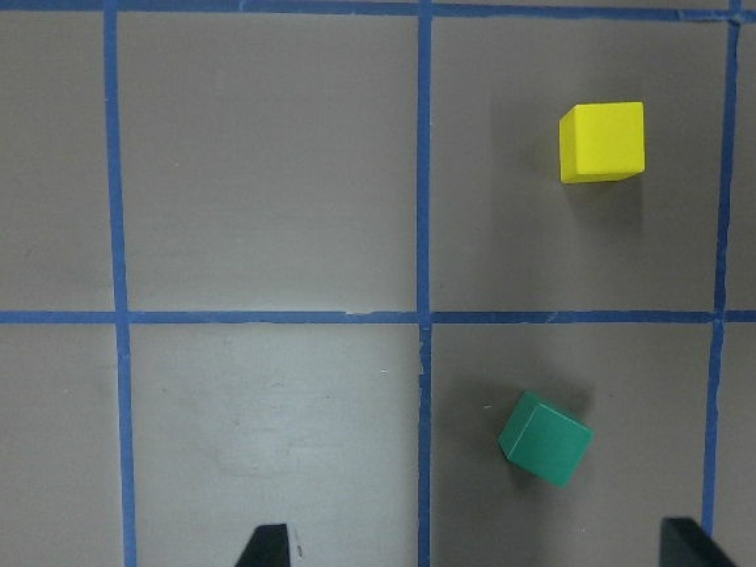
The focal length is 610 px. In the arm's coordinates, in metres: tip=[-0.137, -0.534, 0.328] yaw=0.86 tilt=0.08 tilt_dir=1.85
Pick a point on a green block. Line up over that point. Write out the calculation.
Green block: at (543, 439)
Spot straight below the gripper: (422, 370)
Offset right in the image ≈ 0.086 m
Offset up in the image ≈ -0.048 m
Image right, in the arm's axes = (cos(yaw), sin(yaw)) = (cos(0.86), sin(0.86)) = (0.652, 0.758)
Image up, in the arm's axes = (-sin(yaw), cos(yaw)) = (-0.758, 0.652)
Move = offset right × image right + offset up × image up = 0.086 × (0.652, 0.758) + (-0.048) × (-0.758, 0.652) = (0.092, 0.034) m
New position = tip + move = (-0.137, -0.534) + (0.092, 0.034) = (-0.045, -0.500) m
Distance to move = √(0.092² + 0.034²) = 0.098 m
Lined up to begin with (within 0.02 m)? 0.098 ≥ 0.02, so no
